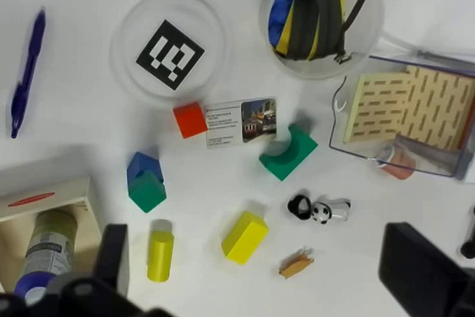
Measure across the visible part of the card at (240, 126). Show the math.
True span ≈ 5.1 cm
Edges: (238, 101), (243, 143)
Apparent span = √((243 - 238)² + (143 - 101)²) = 42 px
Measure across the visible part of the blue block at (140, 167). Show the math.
True span ≈ 3.7 cm
Edges: (127, 169), (160, 166)
Apparent span = √((160 - 127)² + (169 - 166)²) = 33 px
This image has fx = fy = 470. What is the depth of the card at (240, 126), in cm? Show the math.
Distance from the camera = focal length · true span / apparent span = 470 · 5.1 / 42 = 57.1 cm
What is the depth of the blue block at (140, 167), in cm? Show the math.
Distance from the camera = focal length · true span / apparent span = 470 · 3.7 / 33 = 52.7 cm
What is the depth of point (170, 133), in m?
0.552
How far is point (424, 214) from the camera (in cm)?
63.5
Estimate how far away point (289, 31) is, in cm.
46.9
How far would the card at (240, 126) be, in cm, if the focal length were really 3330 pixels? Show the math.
Distance from the camera = focal length · true span / apparent span = 3330 · 5.1 / 42 = 404.4 cm
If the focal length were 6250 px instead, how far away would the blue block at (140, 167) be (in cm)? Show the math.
Distance from the camera = focal length · true span / apparent span = 6250 · 3.7 / 33 = 700.8 cm
